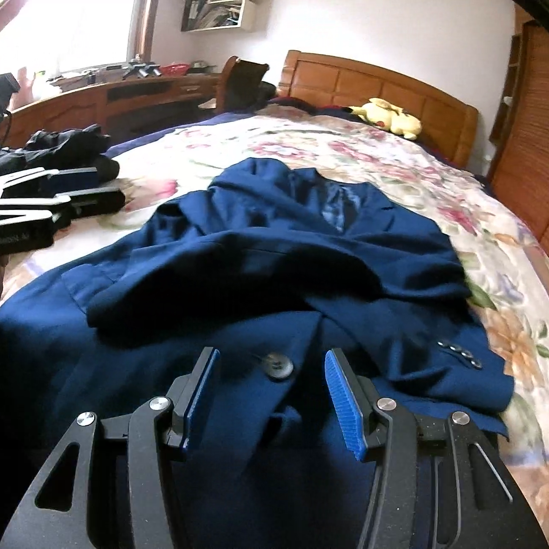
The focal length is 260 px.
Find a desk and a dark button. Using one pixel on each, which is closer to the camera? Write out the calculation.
Desk: pixel (114, 97), depth ≈ 88.7 cm
Dark button: pixel (276, 365), depth ≈ 16.1 cm
Comparison: 16.1 < 88.7
Closer: dark button
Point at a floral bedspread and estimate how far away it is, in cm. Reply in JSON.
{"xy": [422, 169], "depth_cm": 92.9}
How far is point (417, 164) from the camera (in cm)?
100.0
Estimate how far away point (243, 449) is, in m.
0.119
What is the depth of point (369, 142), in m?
1.124
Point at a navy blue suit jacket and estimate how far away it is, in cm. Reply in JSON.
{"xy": [295, 262], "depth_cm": 21.5}
